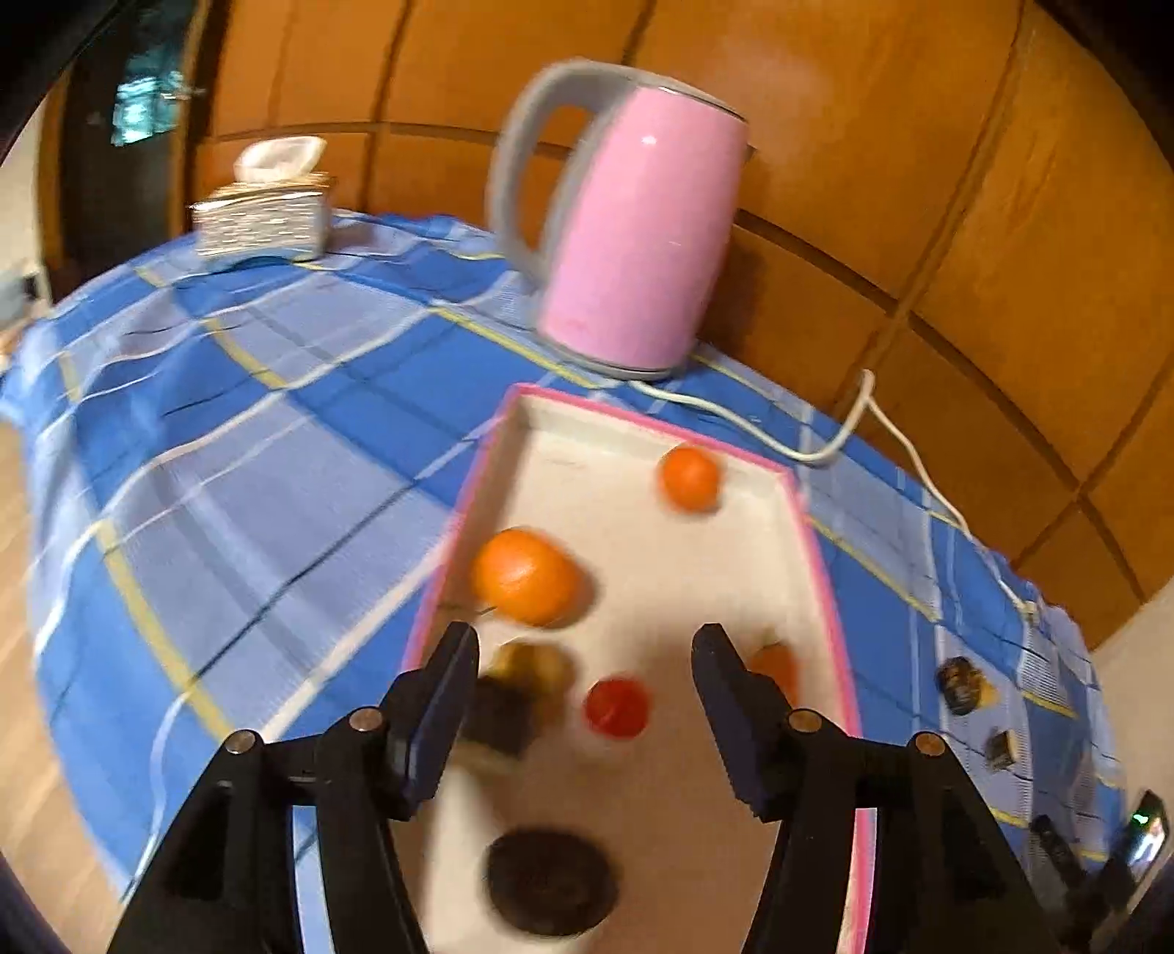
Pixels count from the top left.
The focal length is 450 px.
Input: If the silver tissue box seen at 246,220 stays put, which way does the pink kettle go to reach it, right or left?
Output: Left.
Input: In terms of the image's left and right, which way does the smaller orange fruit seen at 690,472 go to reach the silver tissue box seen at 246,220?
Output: Left.
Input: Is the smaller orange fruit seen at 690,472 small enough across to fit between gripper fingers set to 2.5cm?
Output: No.
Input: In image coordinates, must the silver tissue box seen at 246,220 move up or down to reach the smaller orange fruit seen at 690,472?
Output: Down.
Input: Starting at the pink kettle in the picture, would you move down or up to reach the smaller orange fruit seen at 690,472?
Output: Down.
